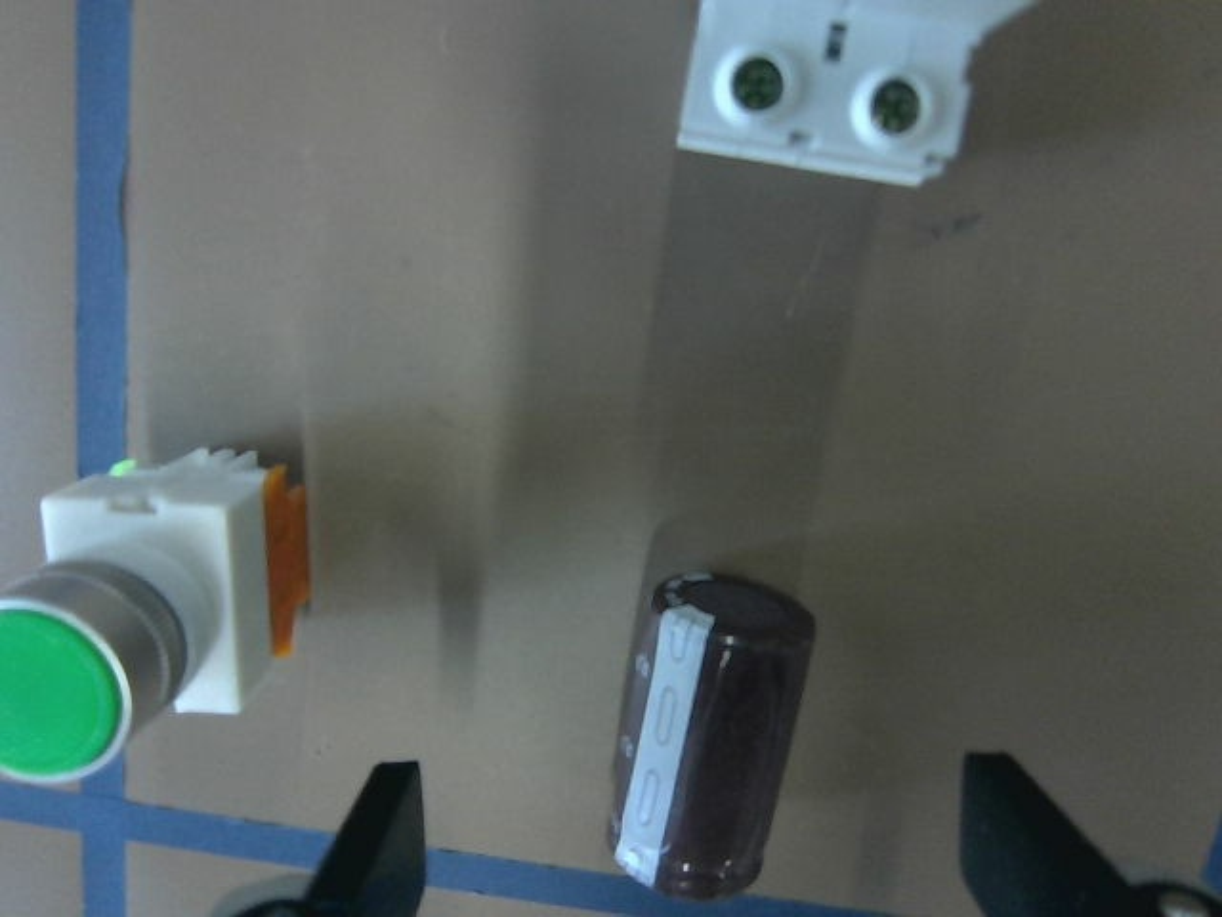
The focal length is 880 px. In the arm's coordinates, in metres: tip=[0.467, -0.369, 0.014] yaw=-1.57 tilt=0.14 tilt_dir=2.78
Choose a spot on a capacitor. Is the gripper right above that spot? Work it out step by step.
Capacitor: pixel (718, 660)
Where the gripper would land: (684, 778)
Gap right in the image ≈ 0.005 m
Gap up in the image ≈ 0.025 m
Image right, in the arm's axes = (cos(yaw), sin(yaw)) = (cos(-1.57), sin(-1.57)) = (0.001, -1.000)
Image up, in the arm's axes = (-sin(yaw), cos(yaw)) = (1.000, 0.001)
Move = gap right × image right + gap up × image up = 0.005 × (0.001, -1.000) + 0.025 × (1.000, 0.001) = (0.025, -0.005) m
New position = tip + move = (0.467, -0.369) + (0.025, -0.005) = (0.492, -0.374) m
Distance to move = √(0.025² + (-0.005)²) = 0.025 m
Lined up (within 0.02 m)? 0.025 ≥ 0.02, so no
